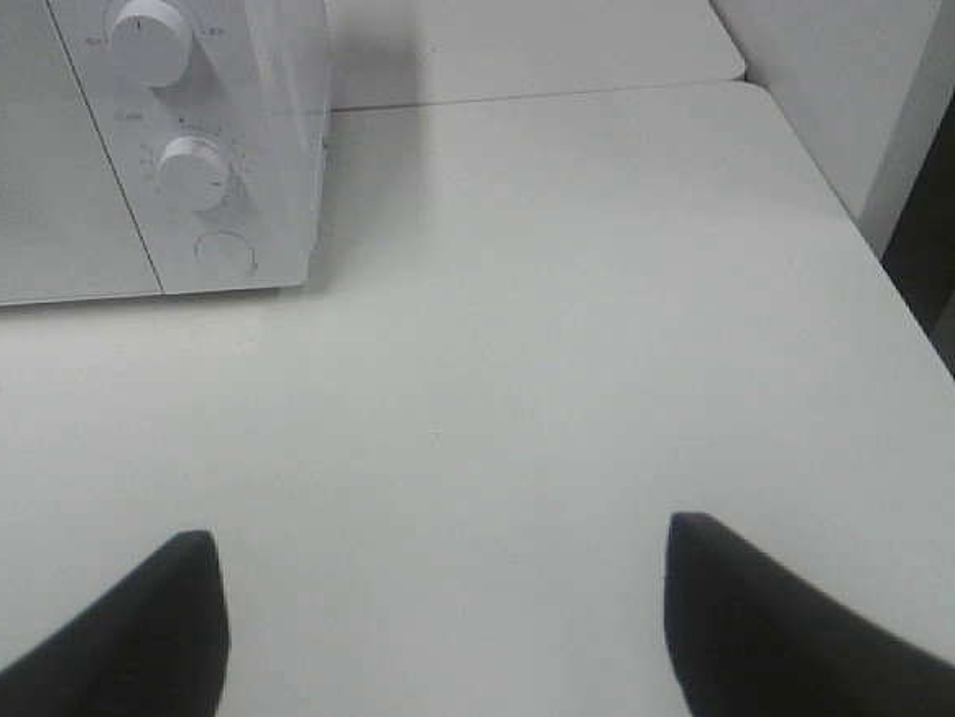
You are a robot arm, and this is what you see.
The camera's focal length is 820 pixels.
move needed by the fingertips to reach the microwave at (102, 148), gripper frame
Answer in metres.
left: 0.163 metres, up: 0.023 metres, forward: 0.347 metres
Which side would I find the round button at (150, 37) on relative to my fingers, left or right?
left
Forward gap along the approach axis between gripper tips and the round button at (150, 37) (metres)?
0.305 metres
